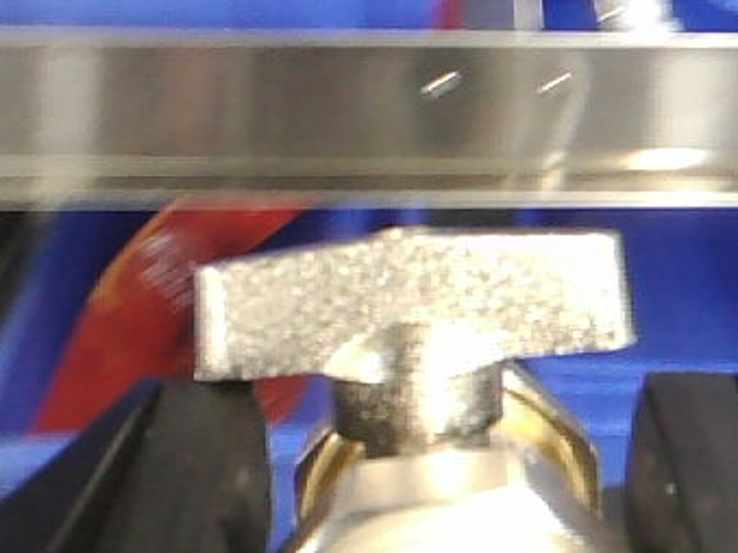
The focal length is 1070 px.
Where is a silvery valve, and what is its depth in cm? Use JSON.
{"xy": [414, 316], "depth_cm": 11.3}
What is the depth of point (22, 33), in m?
0.522
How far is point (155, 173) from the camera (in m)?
0.543
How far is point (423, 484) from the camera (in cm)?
10.0
